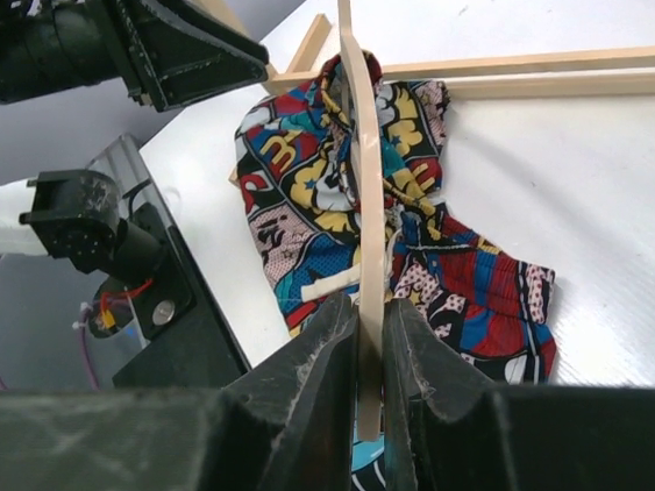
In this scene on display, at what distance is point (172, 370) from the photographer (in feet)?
1.745

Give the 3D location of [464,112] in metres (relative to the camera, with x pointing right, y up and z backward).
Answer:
(0.141, 0.137, -0.500)

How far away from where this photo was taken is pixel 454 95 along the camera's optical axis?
508mm

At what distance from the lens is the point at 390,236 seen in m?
0.415

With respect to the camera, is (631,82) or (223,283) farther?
(223,283)

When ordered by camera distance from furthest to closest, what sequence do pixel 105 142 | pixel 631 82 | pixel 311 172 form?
pixel 105 142
pixel 311 172
pixel 631 82

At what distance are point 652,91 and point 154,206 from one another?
0.579 m

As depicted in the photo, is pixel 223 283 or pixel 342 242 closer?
pixel 342 242

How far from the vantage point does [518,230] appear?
1.346ft

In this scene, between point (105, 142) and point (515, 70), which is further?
point (105, 142)

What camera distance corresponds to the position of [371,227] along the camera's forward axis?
0.132m

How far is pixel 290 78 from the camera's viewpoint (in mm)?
604

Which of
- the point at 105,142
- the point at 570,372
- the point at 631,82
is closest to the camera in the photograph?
the point at 570,372

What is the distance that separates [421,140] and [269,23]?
0.450 metres

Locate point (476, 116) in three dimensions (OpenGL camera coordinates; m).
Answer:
(0.150, 0.129, -0.490)

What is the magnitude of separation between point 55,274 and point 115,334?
19.3 centimetres

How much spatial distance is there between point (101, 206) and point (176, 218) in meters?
0.138

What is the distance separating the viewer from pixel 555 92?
44.8cm

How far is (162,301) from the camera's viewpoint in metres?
0.579

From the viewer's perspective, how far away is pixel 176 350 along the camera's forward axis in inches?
21.37

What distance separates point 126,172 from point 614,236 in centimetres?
65.2

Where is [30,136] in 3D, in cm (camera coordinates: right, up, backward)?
(-42.3, 15.7, -76.2)

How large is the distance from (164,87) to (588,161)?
347 millimetres
